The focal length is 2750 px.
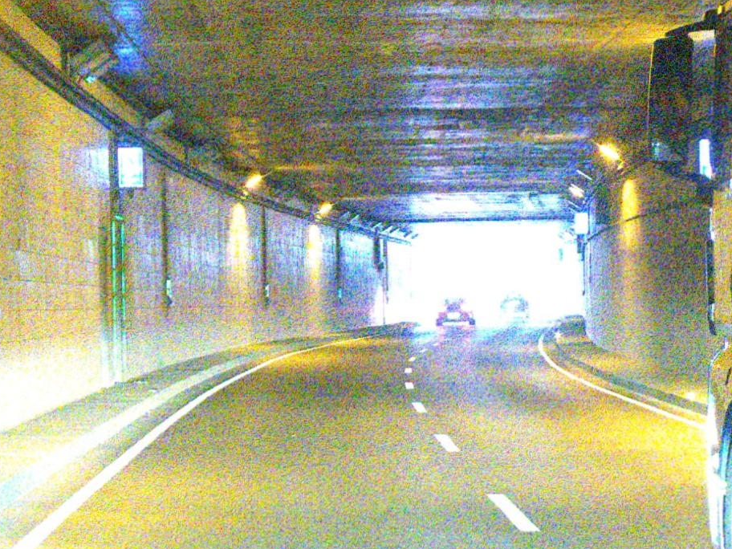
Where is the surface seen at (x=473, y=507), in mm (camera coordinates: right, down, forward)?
(769, 1654, 19593)

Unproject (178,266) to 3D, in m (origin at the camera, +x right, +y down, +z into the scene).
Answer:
(-3.21, -0.15, 47.16)

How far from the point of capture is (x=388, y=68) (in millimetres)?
38623

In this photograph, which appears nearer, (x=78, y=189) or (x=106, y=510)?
(x=106, y=510)

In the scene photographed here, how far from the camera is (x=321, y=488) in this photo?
21015mm

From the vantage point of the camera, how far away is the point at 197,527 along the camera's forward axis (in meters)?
17.6

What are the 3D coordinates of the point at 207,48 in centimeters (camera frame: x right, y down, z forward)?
(-200, -283, 3471)

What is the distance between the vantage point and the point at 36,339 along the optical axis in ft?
88.0

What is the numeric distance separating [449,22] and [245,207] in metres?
31.7

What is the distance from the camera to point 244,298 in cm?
6323

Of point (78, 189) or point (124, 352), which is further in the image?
point (124, 352)

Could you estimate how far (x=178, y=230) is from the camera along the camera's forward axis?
47290 millimetres

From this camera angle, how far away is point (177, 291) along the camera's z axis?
1846 inches

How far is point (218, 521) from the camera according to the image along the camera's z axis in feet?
58.8

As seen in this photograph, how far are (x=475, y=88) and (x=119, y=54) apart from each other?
10398 millimetres

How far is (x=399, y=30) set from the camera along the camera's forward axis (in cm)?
3307

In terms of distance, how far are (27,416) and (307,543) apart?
32.2ft

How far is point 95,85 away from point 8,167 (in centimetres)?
797

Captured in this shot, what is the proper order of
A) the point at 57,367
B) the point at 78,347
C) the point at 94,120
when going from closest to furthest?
the point at 57,367
the point at 78,347
the point at 94,120

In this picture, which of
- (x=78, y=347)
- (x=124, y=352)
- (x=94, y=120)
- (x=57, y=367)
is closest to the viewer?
(x=57, y=367)

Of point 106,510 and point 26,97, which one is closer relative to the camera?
point 106,510

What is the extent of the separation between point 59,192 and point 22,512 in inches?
444

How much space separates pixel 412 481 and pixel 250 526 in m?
4.68
